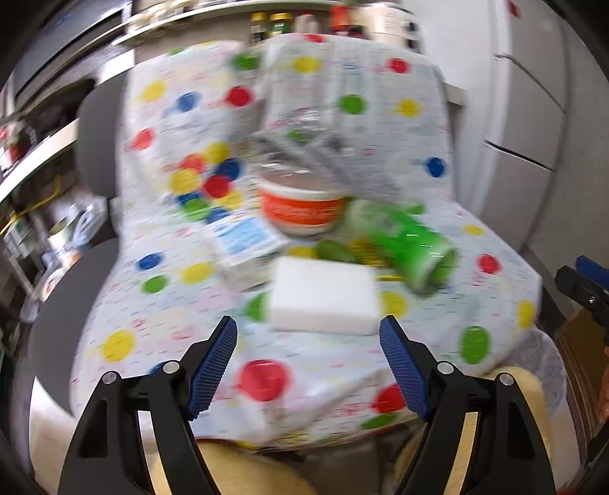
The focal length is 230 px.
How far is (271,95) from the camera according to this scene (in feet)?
1.063

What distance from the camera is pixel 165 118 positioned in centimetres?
29.6

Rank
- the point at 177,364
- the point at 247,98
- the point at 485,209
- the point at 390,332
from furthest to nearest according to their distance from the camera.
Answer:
the point at 485,209 > the point at 247,98 > the point at 390,332 > the point at 177,364

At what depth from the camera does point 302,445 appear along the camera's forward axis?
0.577 feet

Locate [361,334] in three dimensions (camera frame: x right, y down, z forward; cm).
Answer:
(5.0, 6.9, 20.6)

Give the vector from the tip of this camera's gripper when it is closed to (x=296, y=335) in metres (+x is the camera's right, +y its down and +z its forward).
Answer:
(-0.010, 0.035, 0.078)

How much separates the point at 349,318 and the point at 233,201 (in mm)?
296

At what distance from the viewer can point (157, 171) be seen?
0.330 m

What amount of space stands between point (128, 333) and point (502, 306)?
1.521 ft

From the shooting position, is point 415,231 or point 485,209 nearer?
point 415,231

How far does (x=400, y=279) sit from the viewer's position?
0.268 meters

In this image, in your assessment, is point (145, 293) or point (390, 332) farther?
point (145, 293)

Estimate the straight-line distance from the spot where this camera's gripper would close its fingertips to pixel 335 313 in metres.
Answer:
0.064

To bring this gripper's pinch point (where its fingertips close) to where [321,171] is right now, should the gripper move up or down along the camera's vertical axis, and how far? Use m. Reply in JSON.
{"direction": "up", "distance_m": 0.131}

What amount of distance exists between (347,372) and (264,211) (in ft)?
0.757

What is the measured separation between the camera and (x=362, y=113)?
36.7cm

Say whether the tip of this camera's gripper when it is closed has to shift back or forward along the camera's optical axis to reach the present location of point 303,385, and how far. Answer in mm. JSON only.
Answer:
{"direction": "forward", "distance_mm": 42}

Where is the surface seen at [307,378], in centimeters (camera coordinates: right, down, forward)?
(0.0, 9.8, 17.7)

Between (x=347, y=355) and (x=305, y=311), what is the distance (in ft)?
0.180

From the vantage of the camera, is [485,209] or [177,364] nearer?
[177,364]

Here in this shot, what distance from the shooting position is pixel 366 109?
365 mm

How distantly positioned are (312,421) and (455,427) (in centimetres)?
15.9

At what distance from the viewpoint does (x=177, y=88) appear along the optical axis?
0.278 m

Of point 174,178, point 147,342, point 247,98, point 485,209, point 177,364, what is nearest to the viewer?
point 177,364

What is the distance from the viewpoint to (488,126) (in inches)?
15.89

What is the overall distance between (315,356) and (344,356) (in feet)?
0.084

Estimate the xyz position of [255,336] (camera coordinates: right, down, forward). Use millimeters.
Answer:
(-48, 72, 207)
